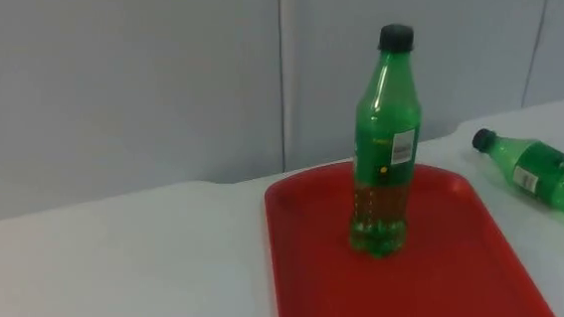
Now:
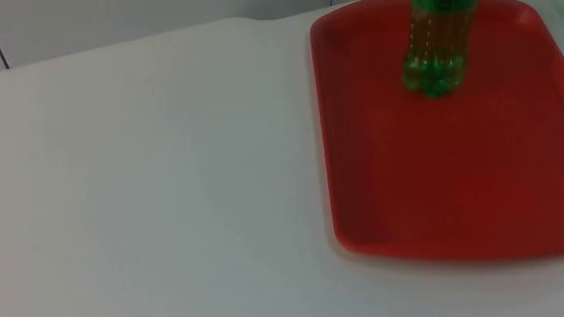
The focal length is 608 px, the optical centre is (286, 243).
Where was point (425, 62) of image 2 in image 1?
[369, 226]
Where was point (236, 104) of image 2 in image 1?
[193, 263]
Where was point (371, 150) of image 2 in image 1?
[322, 307]
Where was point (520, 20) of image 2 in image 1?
[453, 188]
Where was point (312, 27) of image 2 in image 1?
[266, 192]
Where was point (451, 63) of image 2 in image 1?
[393, 226]
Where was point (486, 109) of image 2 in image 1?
[427, 269]
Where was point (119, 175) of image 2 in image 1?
out of view
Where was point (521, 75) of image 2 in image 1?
[457, 237]
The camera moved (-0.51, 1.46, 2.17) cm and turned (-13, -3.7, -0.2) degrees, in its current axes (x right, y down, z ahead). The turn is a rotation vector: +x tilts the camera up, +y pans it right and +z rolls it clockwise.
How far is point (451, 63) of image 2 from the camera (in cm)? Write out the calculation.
Same point in image 1: (393, 226)
Lens distortion: small
With the camera's turn undone = (393, 226) rotated by (13, 3.7, 0.2) degrees = (439, 84)
Shift in y = 84 - 63 = 21 px
Pixels from centre = 84 - 243 = -159 px
Depth = (focal length * move down - pixels from centre * move ahead) / shift = (608 * 1.46 - (-159) * 2.17) / 21 = (887.68 - (-345.03)) / 21 = 1232.71 / 21 = 58.7 cm
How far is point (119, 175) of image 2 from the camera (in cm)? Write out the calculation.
Same point in image 1: out of view, so can't triangulate
Estimated depth ≈ 57.2 cm
